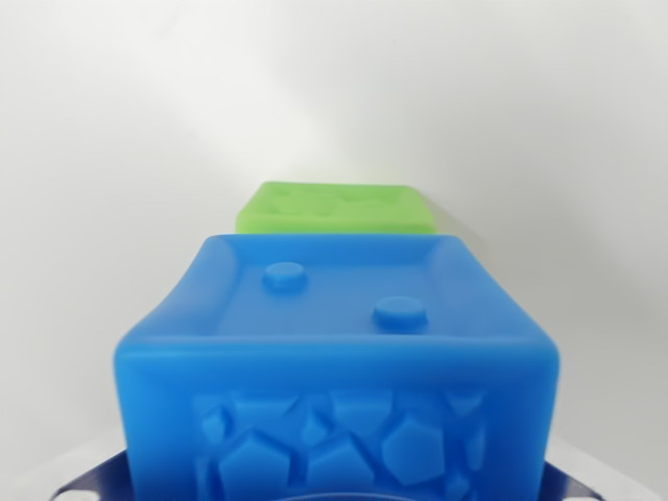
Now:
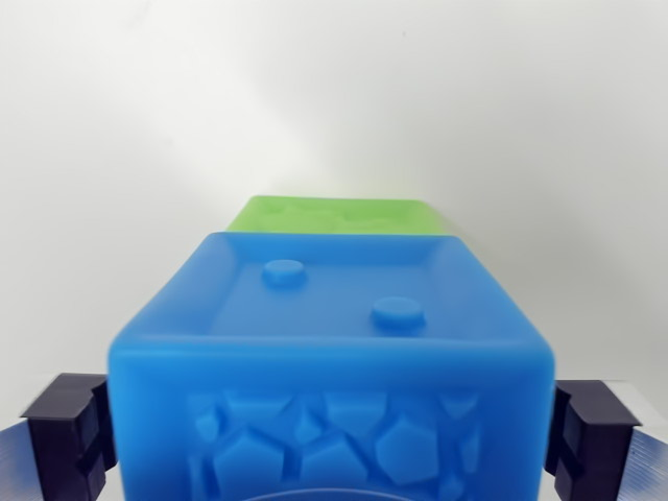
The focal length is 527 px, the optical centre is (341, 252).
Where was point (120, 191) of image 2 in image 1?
[150, 178]
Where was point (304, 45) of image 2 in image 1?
[309, 52]
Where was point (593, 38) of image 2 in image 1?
[557, 46]
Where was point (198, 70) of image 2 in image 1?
[219, 73]
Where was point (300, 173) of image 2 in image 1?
[305, 162]
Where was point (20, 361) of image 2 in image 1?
[59, 328]
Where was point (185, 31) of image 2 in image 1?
[207, 40]
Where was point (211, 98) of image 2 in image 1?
[229, 97]
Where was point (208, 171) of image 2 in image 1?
[226, 161]
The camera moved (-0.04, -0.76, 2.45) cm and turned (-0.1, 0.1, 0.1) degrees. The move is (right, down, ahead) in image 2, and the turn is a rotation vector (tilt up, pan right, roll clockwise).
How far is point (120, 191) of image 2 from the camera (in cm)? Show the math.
Same point in image 1: (150, 178)
Lens distortion: small
With the camera's turn undone = (150, 178) rotated by (0.1, -0.1, -0.1) degrees = (149, 177)
Parallax in x = 149 - 120 = 29 px
Pixels from centre = 149 - 341 = -192 px
Depth = (focal length * move right - pixels from centre * move ahead) / parallax = (527 * (-0.04) - (-192) * 2.45) / 29 = (-21.08 - (-470.4)) / 29 = 449.32 / 29 = 15.5 cm
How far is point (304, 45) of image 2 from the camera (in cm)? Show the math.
Same point in image 1: (309, 52)
Lens distortion: small
With the camera's turn undone = (309, 52) rotated by (0.1, -0.1, -0.1) degrees = (308, 51)
Parallax in y = 51 - 45 = 6 px, too small to triangulate
Depth ~ 14.7 cm
